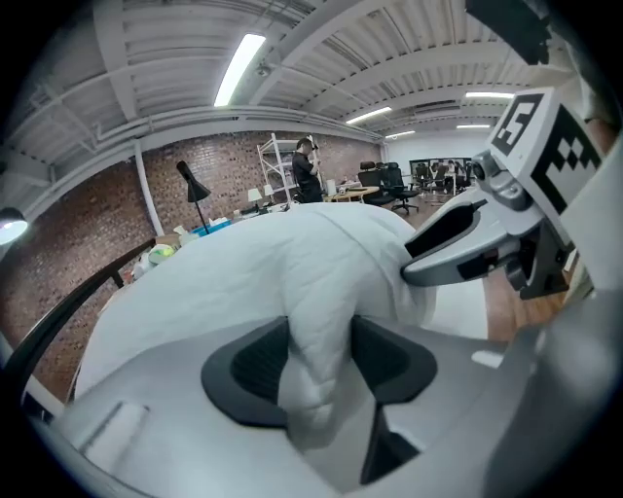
Prompt: Check if pixel (430, 145) is closer to camera than pixel (311, 132).
Response: no

Prompt: camera to pixel (413, 176) longer than camera to pixel (415, 213)?
Response: yes

Prompt: Guess how far pixel (252, 195) is from the lens. In feet, please.
Response: About 6.6 ft from the camera.

